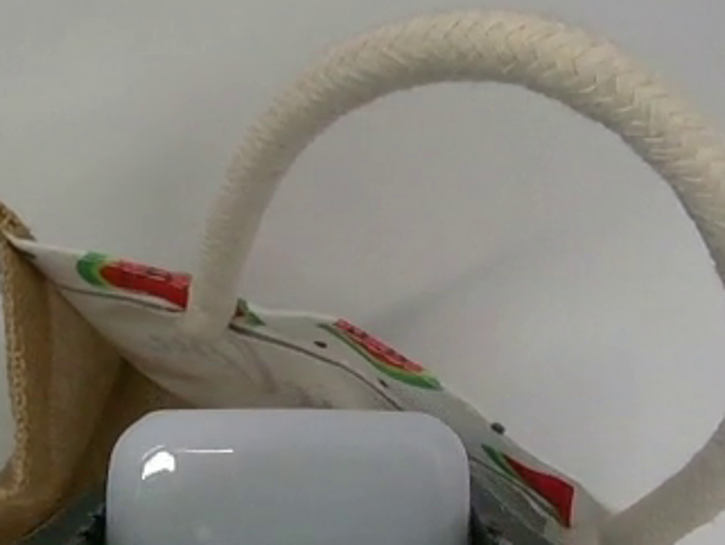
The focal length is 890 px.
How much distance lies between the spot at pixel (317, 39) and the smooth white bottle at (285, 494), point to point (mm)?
341 millimetres.
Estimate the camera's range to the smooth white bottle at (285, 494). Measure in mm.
101 millimetres.
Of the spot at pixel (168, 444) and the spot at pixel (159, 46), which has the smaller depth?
The spot at pixel (168, 444).
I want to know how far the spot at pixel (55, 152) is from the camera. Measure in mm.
379 millimetres.
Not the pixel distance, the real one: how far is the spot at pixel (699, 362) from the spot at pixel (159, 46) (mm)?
274 millimetres.
